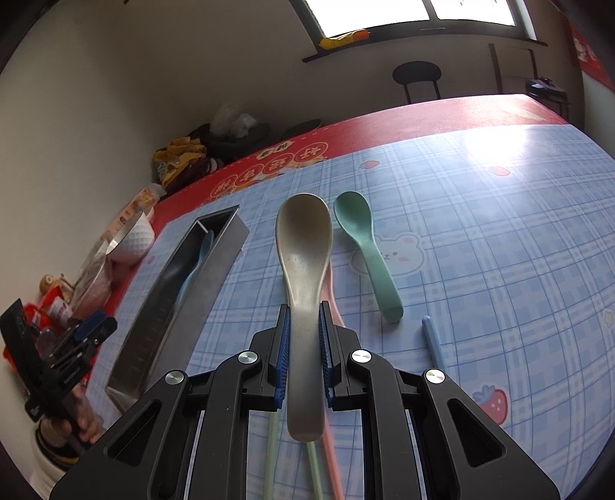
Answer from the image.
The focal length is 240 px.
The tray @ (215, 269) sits 25.8 cm from the camera.
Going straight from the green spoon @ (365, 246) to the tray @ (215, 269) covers 16.6 cm.
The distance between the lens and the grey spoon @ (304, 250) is 14.4 cm.
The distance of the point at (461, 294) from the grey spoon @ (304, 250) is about 11.9 cm.
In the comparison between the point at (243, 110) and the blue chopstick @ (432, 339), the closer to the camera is the blue chopstick @ (432, 339).
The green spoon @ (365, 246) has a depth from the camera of 19.1 cm.
